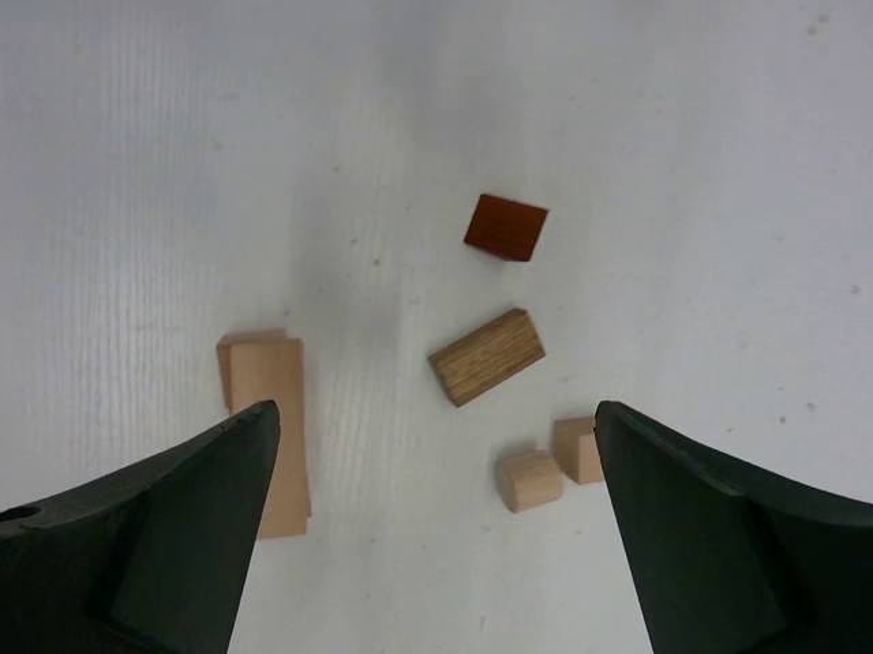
(1) camera frame: the location of the dark reddish-brown block at (505, 230) relative to the small wooden cylinder at (528, 477), as left/right, up/down, forward/back distances? Use cm.
Solution: Left: 1.4 cm, then up: 13.4 cm, then back: 1.1 cm.
(2) Compared to the grained oblong block at (505, 346), which way vertically is the small wooden cylinder in the image, down or up?
Solution: Down.
(3) Quick one: the small wooden cylinder narrower than 2 cm? (yes/no)
Solution: No.
(4) Is the dark reddish-brown block at (505, 230) wider than 6.6 cm in width? (yes/no)
Solution: No.
